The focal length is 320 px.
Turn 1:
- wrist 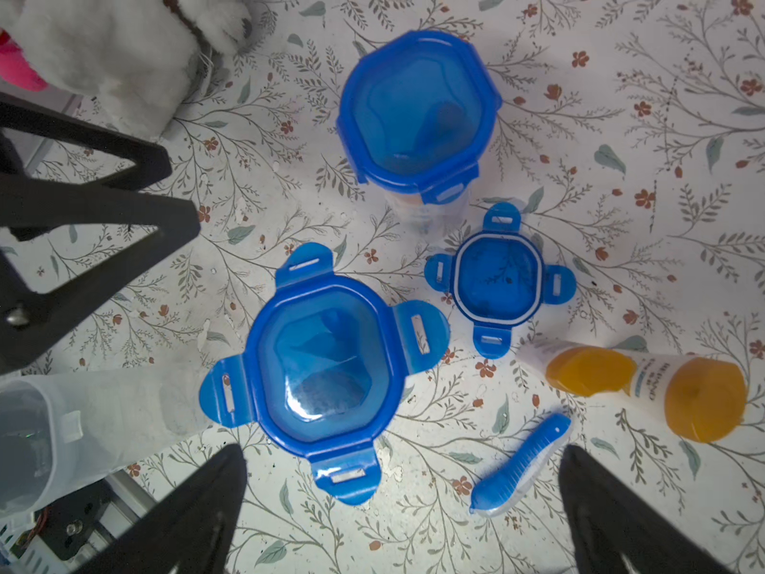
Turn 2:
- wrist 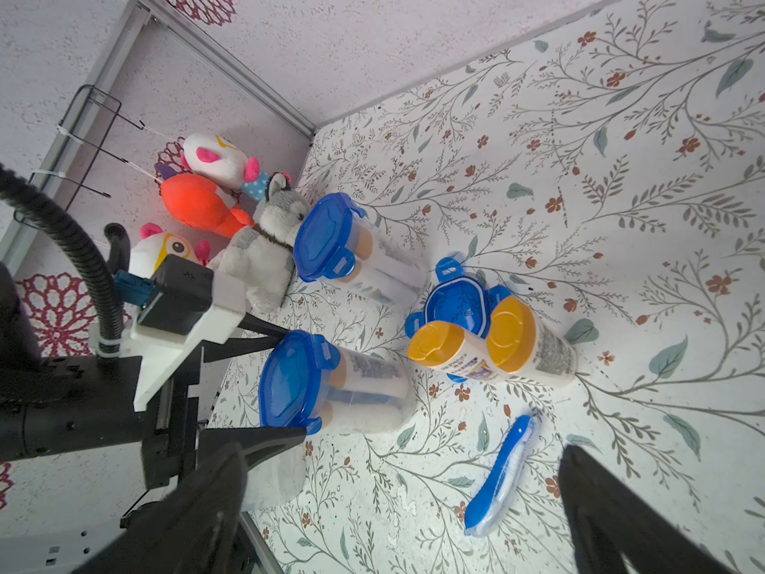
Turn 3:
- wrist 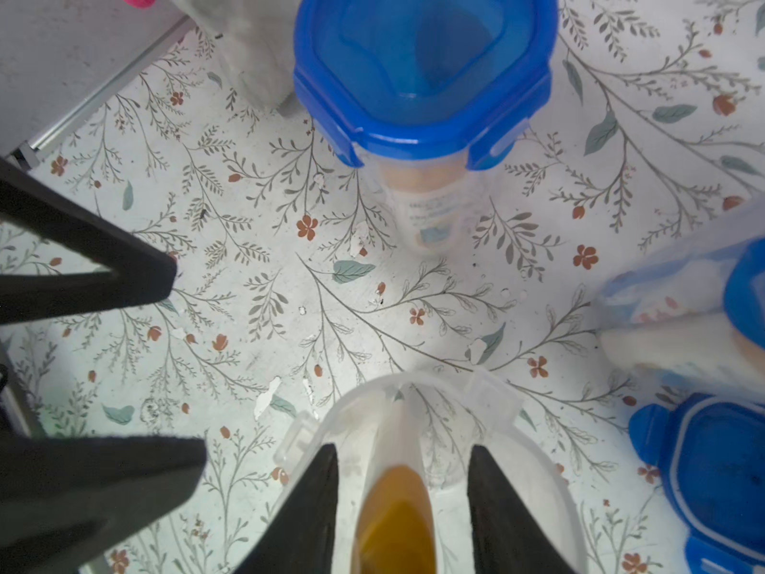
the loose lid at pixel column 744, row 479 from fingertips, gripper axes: 20.2 cm to the right, then 9.6 cm down, then 6.1 cm forward.
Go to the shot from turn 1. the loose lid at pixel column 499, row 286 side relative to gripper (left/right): Right.
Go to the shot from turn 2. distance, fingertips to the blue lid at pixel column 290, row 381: 20.5 cm.
